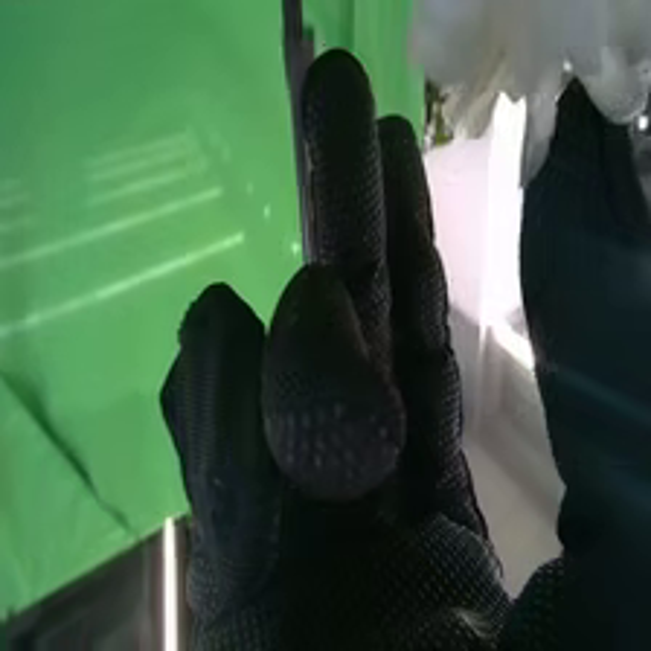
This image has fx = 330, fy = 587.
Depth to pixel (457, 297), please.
Roughly 3.288 m from the viewpoint.
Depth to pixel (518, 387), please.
Roughly 3.504 m from the viewpoint.
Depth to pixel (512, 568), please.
Roughly 2.977 m from the viewpoint.
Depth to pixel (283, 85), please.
Roughly 1.125 m from the viewpoint.
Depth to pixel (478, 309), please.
Roughly 3.175 m from the viewpoint.
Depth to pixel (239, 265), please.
Roughly 1.241 m from the viewpoint.
